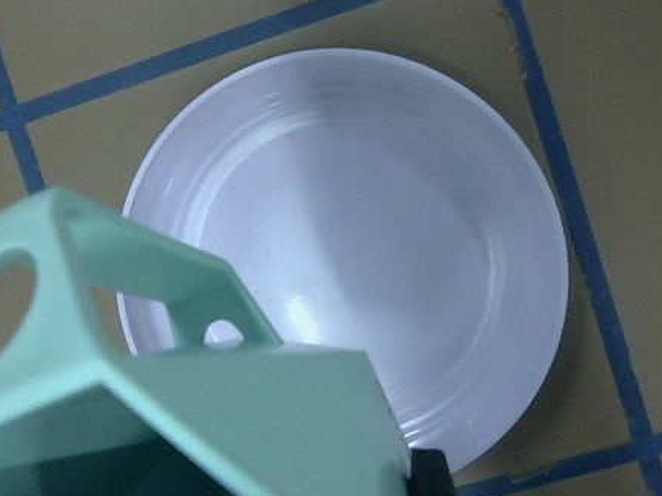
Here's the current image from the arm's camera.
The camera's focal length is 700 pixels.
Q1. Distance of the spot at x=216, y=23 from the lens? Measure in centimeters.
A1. Looks like 32.5 cm.

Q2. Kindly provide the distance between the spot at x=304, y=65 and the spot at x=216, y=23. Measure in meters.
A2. I'd say 0.053 m.

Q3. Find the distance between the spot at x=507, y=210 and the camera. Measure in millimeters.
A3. It's about 309 mm away.

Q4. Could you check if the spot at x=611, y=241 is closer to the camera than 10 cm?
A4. no

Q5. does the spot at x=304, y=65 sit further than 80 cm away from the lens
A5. no

